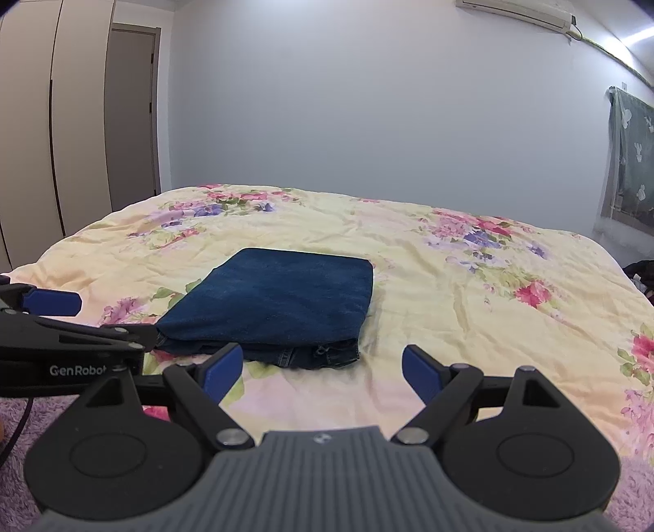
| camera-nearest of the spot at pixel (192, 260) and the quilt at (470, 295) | quilt at (470, 295) |
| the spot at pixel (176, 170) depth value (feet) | 9.2 |
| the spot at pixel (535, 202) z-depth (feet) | 5.8 |
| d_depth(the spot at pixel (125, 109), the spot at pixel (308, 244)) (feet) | 4.6 |
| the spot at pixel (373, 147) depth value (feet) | 6.8 |
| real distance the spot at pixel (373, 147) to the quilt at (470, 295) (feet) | 5.9 |
